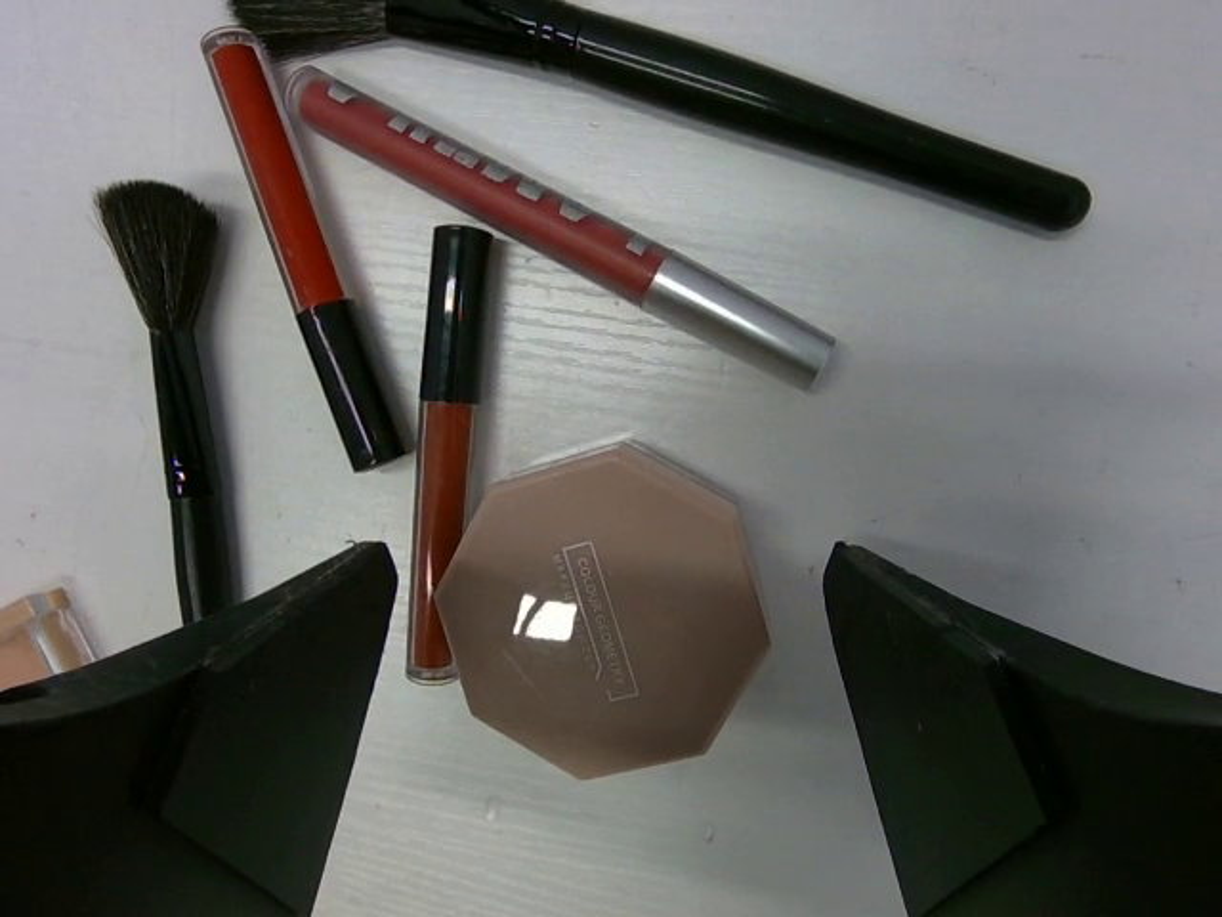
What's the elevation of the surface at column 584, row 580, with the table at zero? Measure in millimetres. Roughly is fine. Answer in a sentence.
Relative to the table, the height of the surface at column 584, row 580 is 27 millimeters.
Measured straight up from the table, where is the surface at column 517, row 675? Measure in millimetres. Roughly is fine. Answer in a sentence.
Relative to the table, the height of the surface at column 517, row 675 is 27 millimeters.
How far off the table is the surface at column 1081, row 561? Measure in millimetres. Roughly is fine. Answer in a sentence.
Measured up from the table, the surface at column 1081, row 561 is at 0 millimeters.
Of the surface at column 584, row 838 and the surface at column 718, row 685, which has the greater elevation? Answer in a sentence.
The one that's higher is the surface at column 718, row 685.
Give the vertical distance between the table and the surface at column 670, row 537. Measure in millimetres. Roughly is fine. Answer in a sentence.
Measured up from the table, the surface at column 670, row 537 is at 27 millimeters.
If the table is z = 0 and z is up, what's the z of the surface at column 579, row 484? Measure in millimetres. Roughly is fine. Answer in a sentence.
The surface at column 579, row 484 is 27 millimeters above the table.
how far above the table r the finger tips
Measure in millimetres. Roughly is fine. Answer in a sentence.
To bring its tips level with the table, the hand must descend 24 millimeters.
